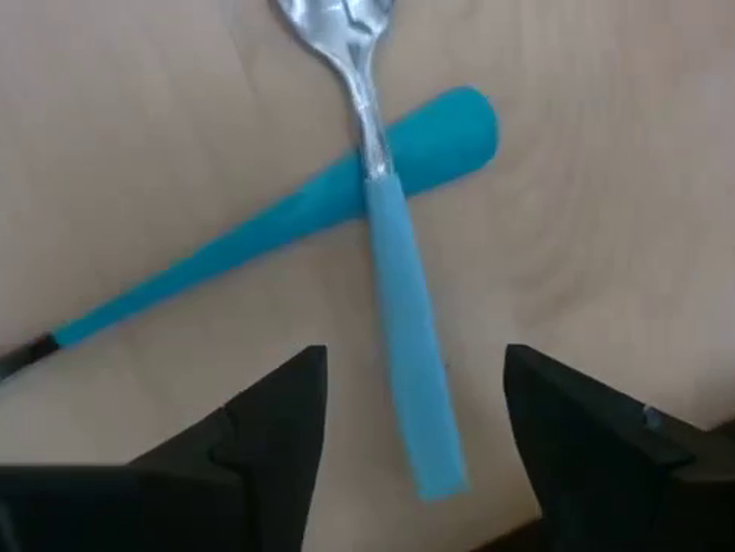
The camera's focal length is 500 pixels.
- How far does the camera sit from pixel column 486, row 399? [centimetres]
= 14.6
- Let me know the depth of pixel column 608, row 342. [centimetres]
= 15.2
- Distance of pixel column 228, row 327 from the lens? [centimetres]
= 12.1
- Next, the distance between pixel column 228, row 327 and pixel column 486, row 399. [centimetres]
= 7.7
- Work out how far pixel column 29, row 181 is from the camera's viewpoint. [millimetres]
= 103
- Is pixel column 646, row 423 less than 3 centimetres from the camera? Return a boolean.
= false
